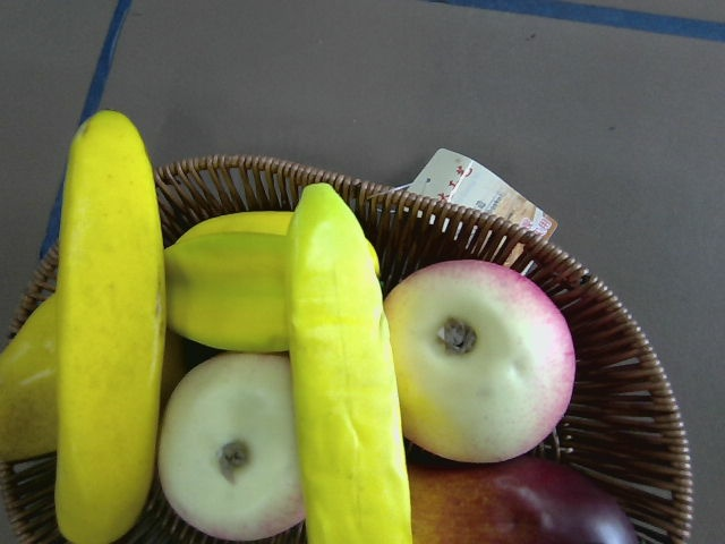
**Question:** From the camera, how far is the spot at pixel (x=1, y=166)? Tell me briefly.
**Answer:** Looks like 32.1 cm.

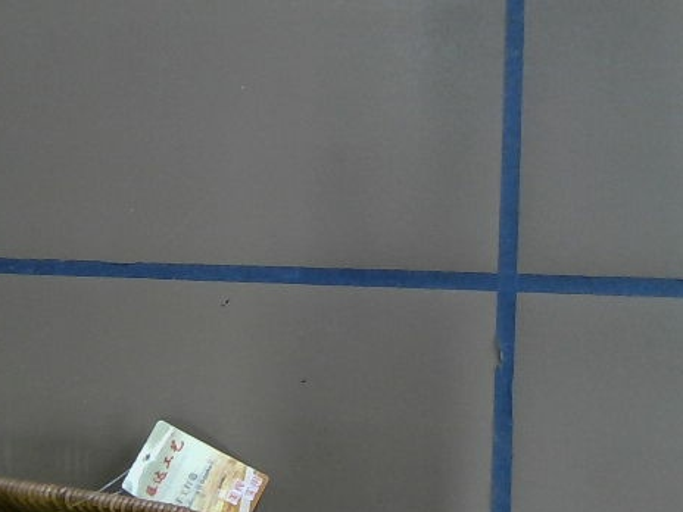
**Question:** From the camera, how far is the paper tag at (x=193, y=475)? Tell me briefly.
**Answer:** Looks like 37.2 cm.

